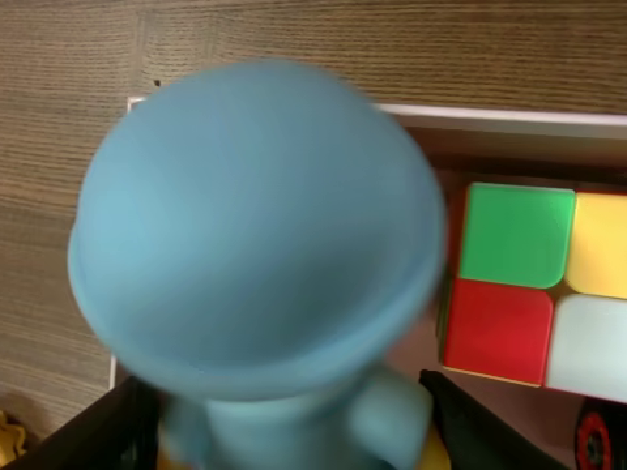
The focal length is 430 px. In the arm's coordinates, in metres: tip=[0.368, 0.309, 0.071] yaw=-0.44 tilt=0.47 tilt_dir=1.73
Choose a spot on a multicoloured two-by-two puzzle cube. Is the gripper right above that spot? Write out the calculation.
Multicoloured two-by-two puzzle cube: pixel (572, 260)
Going straight down, the gripper lands at: (290, 388)
Gap right in the picture ~ 0.064 m
Gap up in the picture ~ 0.028 m
Picture right, in the arm's axes = (cos(yaw), sin(yaw)) = (cos(-0.44), sin(-0.44)) = (0.905, -0.426)
Picture up, in the arm's axes = (-sin(yaw), cos(yaw)) = (0.426, 0.905)
Move = gap right * picture right + gap up * picture up = 0.064 * (0.905, -0.426) + 0.028 * (0.426, 0.905) = (0.070, -0.002) m
Target = tip + move = (0.368, 0.309) + (0.070, -0.002) = (0.438, 0.307) m
Distance to move = sqrt(0.070**2 + (-0.002)**2) = 0.070 m
Lined up (within 0.02 m)? 0.070 >= 0.02, so no
